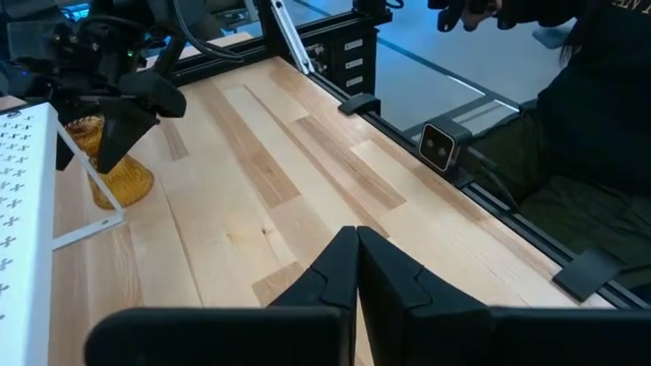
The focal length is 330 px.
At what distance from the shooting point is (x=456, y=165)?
370mm

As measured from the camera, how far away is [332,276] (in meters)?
0.071

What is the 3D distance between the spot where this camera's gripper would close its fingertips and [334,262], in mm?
33

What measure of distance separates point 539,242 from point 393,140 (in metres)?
0.213

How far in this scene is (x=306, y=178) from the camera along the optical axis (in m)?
0.408

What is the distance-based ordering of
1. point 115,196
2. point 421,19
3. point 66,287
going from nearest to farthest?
point 66,287
point 115,196
point 421,19

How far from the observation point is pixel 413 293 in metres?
0.063

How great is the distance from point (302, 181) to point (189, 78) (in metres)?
0.387

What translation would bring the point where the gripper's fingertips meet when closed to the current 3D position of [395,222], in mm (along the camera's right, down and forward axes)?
(60, 19, 236)

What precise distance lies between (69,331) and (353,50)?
0.719 m

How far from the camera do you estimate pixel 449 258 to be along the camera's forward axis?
308 mm

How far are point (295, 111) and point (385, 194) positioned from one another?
0.232 metres

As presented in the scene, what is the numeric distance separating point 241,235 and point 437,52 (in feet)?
9.184

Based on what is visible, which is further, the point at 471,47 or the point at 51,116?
the point at 471,47

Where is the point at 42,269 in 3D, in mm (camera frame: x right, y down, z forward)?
(-147, 43, 168)

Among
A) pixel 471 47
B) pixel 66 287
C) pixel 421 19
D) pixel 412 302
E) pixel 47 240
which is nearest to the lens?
pixel 412 302

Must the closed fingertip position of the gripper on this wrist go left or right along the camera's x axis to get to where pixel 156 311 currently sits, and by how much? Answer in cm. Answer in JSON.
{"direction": "left", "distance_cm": 2.9}

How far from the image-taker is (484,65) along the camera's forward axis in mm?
2465

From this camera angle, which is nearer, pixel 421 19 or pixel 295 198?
pixel 295 198

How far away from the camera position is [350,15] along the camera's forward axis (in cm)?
76.0

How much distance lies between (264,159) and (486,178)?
27.2cm

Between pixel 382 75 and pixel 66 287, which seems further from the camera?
pixel 382 75

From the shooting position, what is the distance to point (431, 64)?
255.3cm

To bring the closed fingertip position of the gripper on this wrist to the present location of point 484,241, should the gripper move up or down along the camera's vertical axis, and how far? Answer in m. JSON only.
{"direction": "down", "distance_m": 0.035}

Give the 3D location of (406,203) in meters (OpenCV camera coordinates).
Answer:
(0.086, 0.019, 0.363)

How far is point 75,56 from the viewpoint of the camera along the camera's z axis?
12.29 inches

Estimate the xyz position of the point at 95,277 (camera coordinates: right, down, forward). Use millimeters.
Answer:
(-236, 92, 330)
